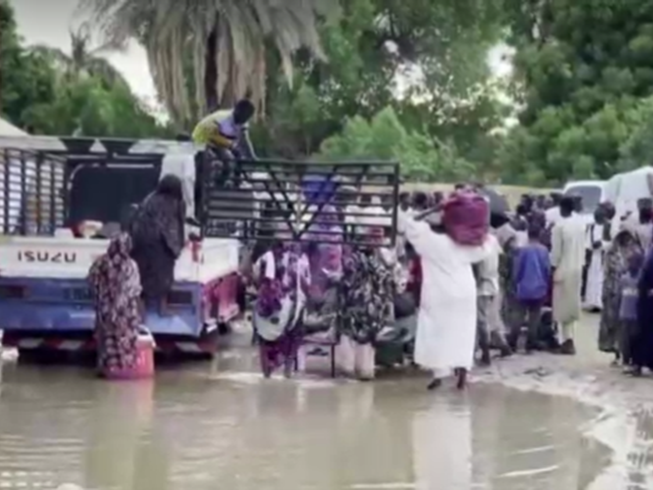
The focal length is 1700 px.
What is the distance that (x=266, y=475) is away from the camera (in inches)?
396

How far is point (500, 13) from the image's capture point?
167 feet

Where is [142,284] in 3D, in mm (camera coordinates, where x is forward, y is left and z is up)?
(14964, 1607, -347)

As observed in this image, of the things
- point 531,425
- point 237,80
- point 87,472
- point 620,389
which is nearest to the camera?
point 87,472

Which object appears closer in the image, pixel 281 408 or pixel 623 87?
pixel 281 408

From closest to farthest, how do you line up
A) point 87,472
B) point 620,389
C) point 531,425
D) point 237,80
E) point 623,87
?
point 87,472, point 531,425, point 620,389, point 237,80, point 623,87

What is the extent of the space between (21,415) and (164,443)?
1.64 m

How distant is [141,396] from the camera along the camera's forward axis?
1370cm

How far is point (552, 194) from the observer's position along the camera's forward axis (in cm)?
2701

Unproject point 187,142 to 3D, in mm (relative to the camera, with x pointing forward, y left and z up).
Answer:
(16700, 1360, 1000)

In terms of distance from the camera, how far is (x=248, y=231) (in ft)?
51.0

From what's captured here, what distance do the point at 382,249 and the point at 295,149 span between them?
36.1 m

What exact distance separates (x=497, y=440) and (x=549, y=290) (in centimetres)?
569

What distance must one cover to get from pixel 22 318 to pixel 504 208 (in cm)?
645

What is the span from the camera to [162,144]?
53.3ft

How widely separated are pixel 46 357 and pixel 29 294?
3.87ft

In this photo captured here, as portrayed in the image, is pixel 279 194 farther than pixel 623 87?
No

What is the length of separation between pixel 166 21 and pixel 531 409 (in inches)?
746

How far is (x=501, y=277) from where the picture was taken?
17.2m

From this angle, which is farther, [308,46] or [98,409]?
[308,46]

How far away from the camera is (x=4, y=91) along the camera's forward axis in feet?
140

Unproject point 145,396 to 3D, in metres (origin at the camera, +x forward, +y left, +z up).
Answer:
(13.71, 1.45, -1.21)

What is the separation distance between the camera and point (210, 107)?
30866 mm
